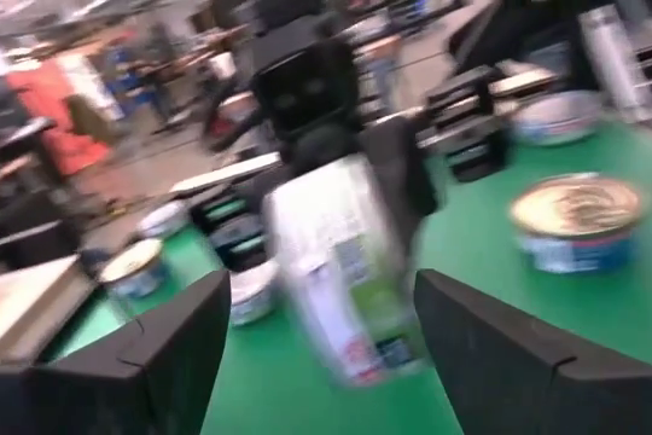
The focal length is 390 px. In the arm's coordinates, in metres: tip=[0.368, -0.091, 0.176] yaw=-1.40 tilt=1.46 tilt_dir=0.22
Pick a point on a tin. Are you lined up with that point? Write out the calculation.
Tin: pixel (344, 278)
Spot straight below the gripper: (343, 324)
Offset right in the image ≈ 0.004 m
Offset up in the image ≈ 0.006 m
Image right, in the arm's axes = (cos(yaw), sin(yaw)) = (cos(-1.40), sin(-1.40)) = (0.170, -0.985)
Image up, in the arm's axes = (-sin(yaw), cos(yaw)) = (0.985, 0.170)
Move = offset right * image right + offset up * image up = 0.004 * (0.170, -0.985) + 0.006 * (0.985, 0.170) = (0.007, -0.003) m
Target = tip + move = (0.368, -0.091) + (0.007, -0.003) = (0.375, -0.094) m
Distance to move = sqrt(0.007^2 + (-0.003)^2) = 0.008 m
Lined up (within 0.02 m)? 0.008 < 0.02, so yes
